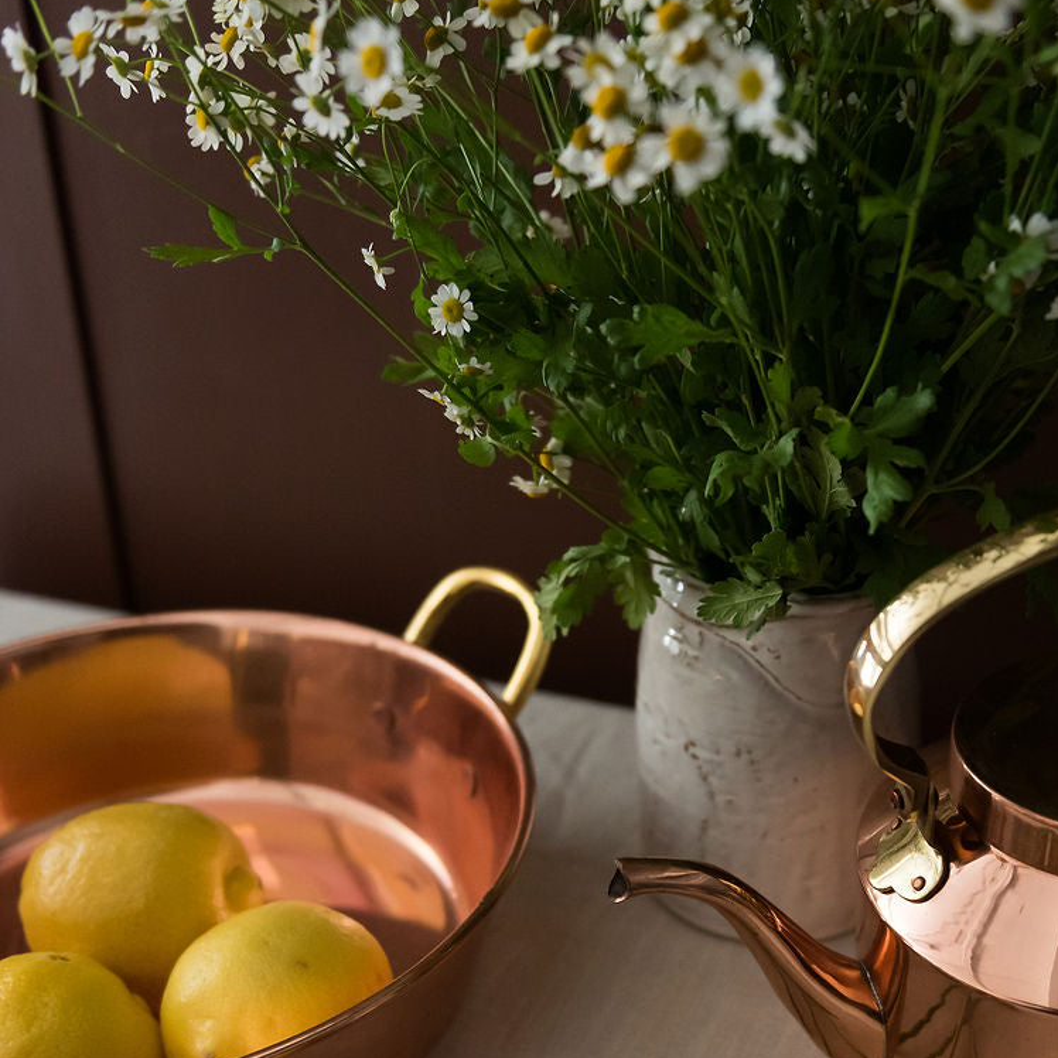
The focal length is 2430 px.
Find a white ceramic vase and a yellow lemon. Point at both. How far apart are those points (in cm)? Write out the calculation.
White ceramic vase: pixel (753, 750), depth ≈ 81.4 cm
Yellow lemon: pixel (135, 886), depth ≈ 81.3 cm
Difference in the image plane ≈ 21.1 cm
Depth difference = 81.4 − 81.3 = 0.1 cm
Straight-line distance = √(difference in the image plane² + depth difference²) = √(21.1² + 0.1²) = 21.1 cm
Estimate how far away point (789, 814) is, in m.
0.830
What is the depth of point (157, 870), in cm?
81.5
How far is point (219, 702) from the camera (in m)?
0.938
